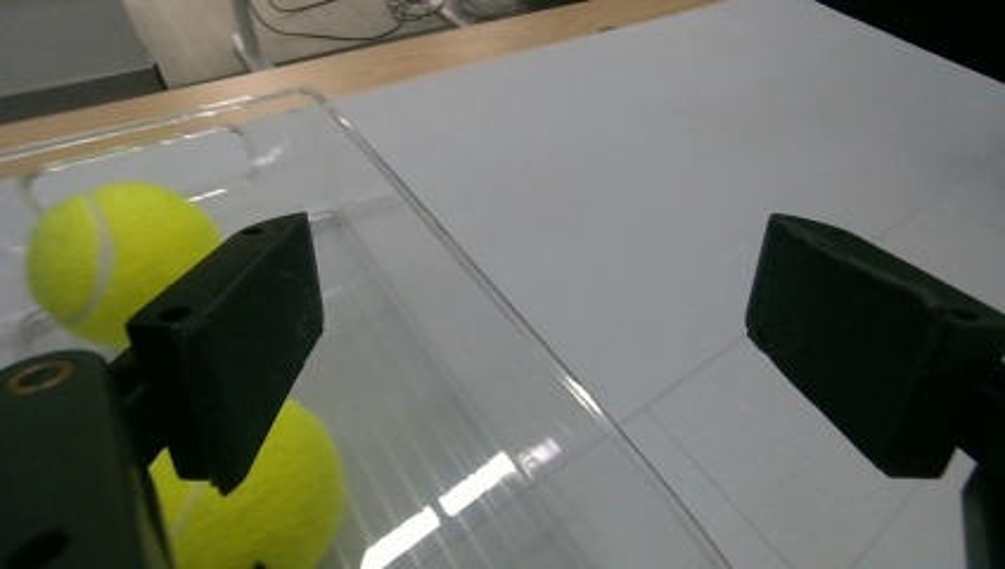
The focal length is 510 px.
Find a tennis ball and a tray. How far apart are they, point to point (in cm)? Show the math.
Tennis ball: at (124, 235), depth ≈ 18.2 cm
Tray: at (501, 480), depth ≈ 19.8 cm
Offset across the image ≈ 16.4 cm
Depth offset = 19.8 − 18.2 = 1.6 cm
Distance = √(offset across the image² + depth offset²) = √(16.4² + 1.6²) = 16.5 cm
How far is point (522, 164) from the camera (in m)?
0.336
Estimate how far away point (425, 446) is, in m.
0.202
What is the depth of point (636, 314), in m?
0.261
